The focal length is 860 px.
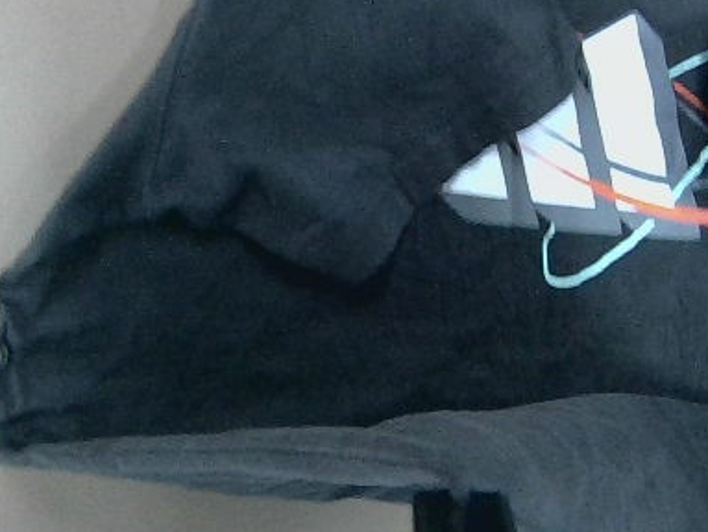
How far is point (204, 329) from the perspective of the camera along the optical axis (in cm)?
31.3

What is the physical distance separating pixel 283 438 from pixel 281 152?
5.06 inches

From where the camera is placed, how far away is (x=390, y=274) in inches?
12.86

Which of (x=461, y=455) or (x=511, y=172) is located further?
(x=511, y=172)

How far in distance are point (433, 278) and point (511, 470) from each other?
0.114 metres

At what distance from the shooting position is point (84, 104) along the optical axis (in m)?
0.304

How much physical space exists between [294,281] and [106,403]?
0.078m

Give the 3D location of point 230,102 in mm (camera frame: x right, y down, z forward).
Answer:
(-43, -57, 301)

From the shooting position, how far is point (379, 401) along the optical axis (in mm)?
333

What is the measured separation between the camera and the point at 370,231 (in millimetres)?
324

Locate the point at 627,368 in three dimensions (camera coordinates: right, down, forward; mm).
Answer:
(121, 45, 378)

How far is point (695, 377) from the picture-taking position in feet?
1.293

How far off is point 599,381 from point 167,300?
0.188m

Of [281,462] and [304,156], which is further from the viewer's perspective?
[304,156]

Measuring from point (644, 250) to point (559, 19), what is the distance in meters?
0.112

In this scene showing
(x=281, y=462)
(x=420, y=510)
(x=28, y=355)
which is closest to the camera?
(x=420, y=510)

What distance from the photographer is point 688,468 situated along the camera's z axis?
30.3 cm

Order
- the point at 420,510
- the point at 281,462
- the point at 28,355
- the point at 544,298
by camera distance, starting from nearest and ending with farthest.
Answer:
the point at 420,510
the point at 281,462
the point at 28,355
the point at 544,298

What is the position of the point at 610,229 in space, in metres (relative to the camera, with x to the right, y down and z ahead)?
(0.114, -0.016, 0.375)

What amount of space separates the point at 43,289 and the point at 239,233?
0.069 m

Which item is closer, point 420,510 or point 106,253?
point 420,510

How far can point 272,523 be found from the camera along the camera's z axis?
345mm

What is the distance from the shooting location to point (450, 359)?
350 mm
